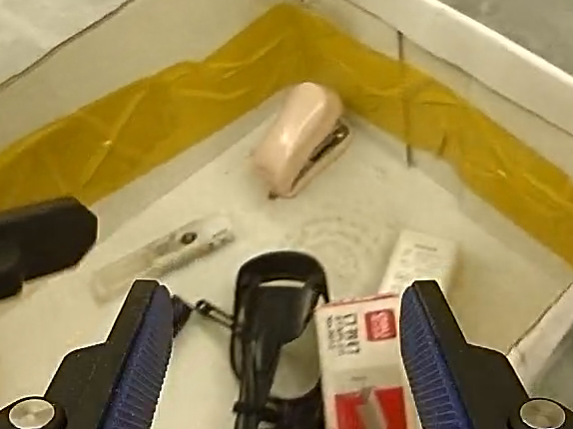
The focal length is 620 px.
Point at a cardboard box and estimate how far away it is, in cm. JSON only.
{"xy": [548, 96], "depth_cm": 19.6}
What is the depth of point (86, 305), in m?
0.305
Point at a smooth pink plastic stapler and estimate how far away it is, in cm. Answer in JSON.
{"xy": [298, 131], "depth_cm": 31.8}
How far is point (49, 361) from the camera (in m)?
0.287
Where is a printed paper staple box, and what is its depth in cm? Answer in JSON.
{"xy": [368, 395], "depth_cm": 22.5}
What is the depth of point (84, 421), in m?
0.079
